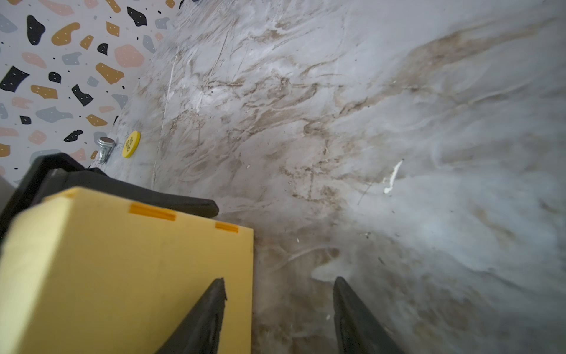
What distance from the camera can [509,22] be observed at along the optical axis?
10.0 cm

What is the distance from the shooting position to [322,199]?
12.6 cm

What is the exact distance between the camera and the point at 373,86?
13.0 cm

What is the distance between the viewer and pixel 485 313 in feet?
0.245

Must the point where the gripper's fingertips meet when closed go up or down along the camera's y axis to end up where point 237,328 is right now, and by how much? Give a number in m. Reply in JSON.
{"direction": "down", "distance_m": 0.031}

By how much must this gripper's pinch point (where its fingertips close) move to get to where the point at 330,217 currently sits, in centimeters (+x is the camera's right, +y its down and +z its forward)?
(3.2, -2.7, 2.5)

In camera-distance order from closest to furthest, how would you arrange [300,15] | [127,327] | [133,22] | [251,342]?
1. [127,327]
2. [251,342]
3. [300,15]
4. [133,22]

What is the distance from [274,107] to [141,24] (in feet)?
1.893

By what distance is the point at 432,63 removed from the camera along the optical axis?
0.114m

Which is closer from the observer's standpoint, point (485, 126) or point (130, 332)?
point (130, 332)

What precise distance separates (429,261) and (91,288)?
129mm

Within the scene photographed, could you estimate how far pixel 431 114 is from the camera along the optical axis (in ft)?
0.349

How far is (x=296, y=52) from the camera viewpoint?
0.611 feet

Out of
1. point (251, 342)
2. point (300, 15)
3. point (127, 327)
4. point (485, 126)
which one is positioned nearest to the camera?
point (127, 327)

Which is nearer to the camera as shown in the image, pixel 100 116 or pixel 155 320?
pixel 155 320

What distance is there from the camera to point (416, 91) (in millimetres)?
115

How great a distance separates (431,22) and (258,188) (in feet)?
0.498

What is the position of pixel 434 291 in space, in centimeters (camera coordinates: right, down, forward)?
(6.6, 4.6, 8.4)

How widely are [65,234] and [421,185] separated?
14.2 cm

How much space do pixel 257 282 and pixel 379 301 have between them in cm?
7.4

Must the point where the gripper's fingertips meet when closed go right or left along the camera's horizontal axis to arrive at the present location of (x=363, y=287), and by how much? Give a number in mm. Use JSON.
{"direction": "right", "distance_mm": 43}

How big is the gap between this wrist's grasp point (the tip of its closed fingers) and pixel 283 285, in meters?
0.030

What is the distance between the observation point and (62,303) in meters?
0.058

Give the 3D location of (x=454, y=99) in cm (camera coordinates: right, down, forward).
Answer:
(9.1, -3.6, 10.2)

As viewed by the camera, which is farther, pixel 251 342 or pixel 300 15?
pixel 300 15

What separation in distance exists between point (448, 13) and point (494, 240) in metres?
0.122

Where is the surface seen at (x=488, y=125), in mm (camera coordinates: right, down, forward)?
(97, -21, 92)
